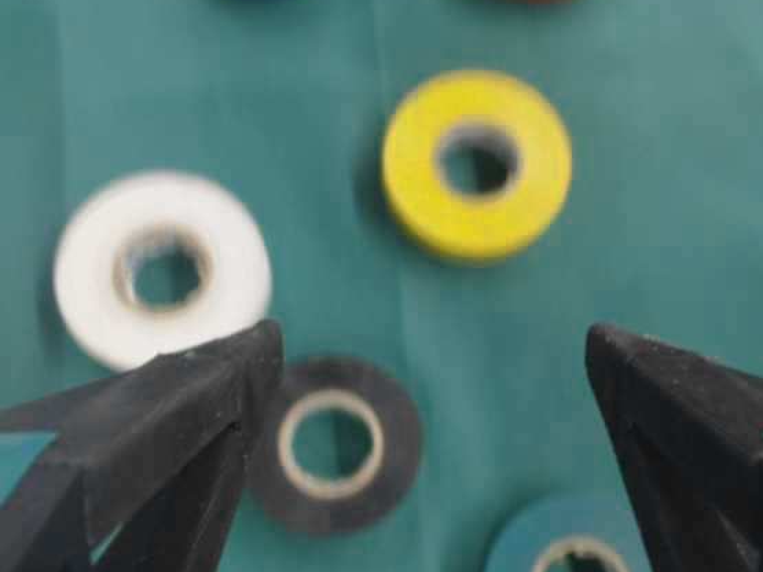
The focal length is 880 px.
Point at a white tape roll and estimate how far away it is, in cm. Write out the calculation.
Location: (147, 212)
Edge pixels: (57, 298), (258, 227)
Apparent size = √((258 - 57)² + (298 - 227)²) = 213 px
True size ≈ 7.6 cm
Distance = focal length · true size / apparent size = 880 · 7.6 / 213 = 31.4 cm
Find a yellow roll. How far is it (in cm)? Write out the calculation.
Location: (490, 109)
Edge pixels: (382, 167), (571, 167)
Apparent size = 571 - 382 = 189 px
True size ≈ 7.4 cm
Distance = focal length · true size / apparent size = 880 · 7.4 / 189 = 34.5 cm
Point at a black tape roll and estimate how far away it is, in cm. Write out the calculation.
Location: (312, 505)
Edge pixels: (312, 534), (368, 365)
Apparent size = √((368 - 312)² + (534 - 365)²) = 178 px
True size ≈ 6.3 cm
Distance = focal length · true size / apparent size = 880 · 6.3 / 178 = 31.1 cm
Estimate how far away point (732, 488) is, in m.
0.104
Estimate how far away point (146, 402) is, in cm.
11.3
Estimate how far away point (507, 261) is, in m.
0.354
